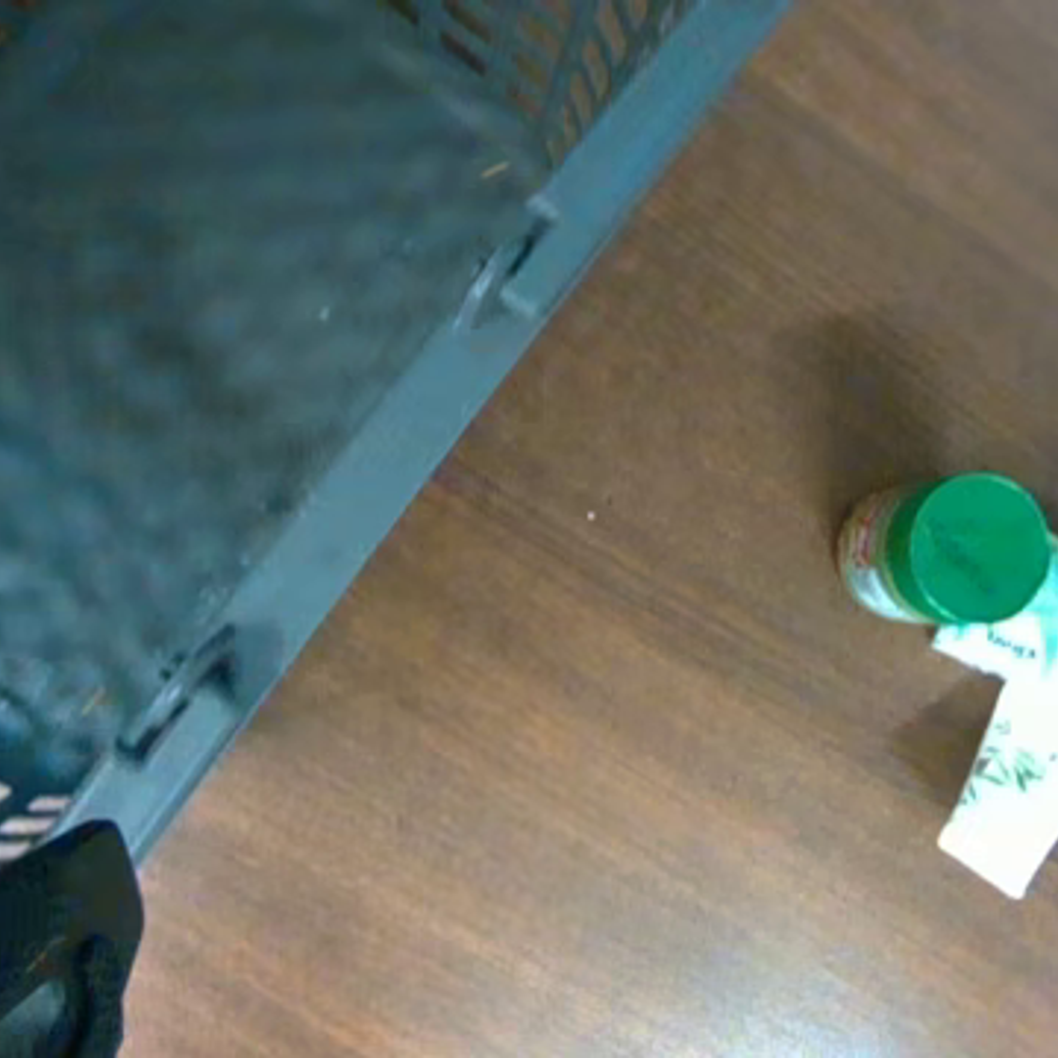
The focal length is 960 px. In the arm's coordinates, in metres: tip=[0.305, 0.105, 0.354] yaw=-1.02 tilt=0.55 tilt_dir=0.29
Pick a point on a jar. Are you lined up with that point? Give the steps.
Jar: pixel (941, 553)
Going straight down, the gripper lands at: (490, 653)
Error right in the picture ≈ 0.186 m
Error up in the picture ≈ 0.047 m
Picture right, in the arm's axes = (cos(yaw), sin(yaw)) = (cos(-1.02), sin(-1.02)) = (0.523, -0.852)
Picture up, in the arm's axes = (-sin(yaw), cos(yaw)) = (0.852, 0.523)
Move = error right × picture right + error up × picture up = 0.186 × (0.523, -0.852) + 0.047 × (0.852, 0.523) = (0.137, -0.134) m
New position = tip + move = (0.305, 0.105) + (0.137, -0.134) = (0.442, -0.029) m
Distance to move = √(0.137² + (-0.134)²) = 0.192 m
Lined up (within 0.02 m)? 0.192 ≥ 0.02, so no
